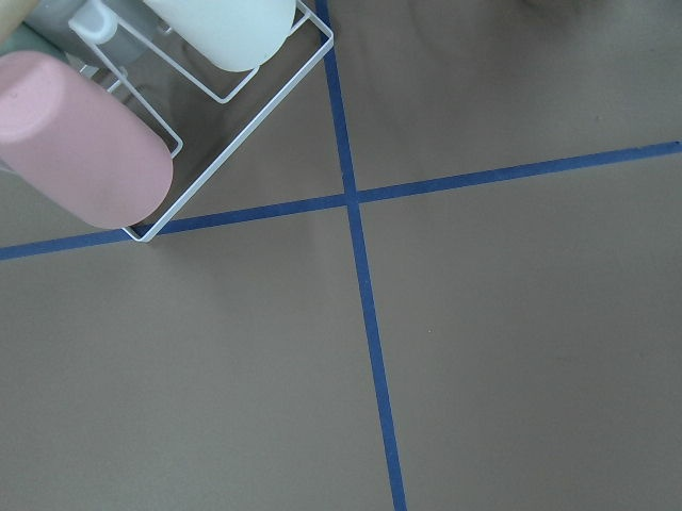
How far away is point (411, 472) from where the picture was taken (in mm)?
387

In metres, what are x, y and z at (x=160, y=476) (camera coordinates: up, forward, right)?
(-0.173, 0.392, -0.143)

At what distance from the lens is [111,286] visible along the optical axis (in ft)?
1.30

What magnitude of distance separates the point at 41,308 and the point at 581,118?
0.46m

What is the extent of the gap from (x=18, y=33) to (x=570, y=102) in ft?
1.24

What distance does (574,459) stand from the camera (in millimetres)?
384

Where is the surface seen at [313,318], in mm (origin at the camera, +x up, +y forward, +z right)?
(-48, 392, -22)

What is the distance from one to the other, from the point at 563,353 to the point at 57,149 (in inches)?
14.56

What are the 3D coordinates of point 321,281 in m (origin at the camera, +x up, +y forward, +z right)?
(-0.018, 0.393, -0.016)

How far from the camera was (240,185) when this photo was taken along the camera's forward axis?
0.40 meters

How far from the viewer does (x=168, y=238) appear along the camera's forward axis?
39.7 cm

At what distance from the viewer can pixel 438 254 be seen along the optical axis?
0.39 meters

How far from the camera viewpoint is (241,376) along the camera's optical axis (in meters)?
0.39

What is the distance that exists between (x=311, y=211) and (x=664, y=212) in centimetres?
27.7

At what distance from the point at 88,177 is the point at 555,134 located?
0.34 metres

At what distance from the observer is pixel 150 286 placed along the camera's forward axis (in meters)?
0.40

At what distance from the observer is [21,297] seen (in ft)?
1.31

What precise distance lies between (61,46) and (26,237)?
6.92 inches
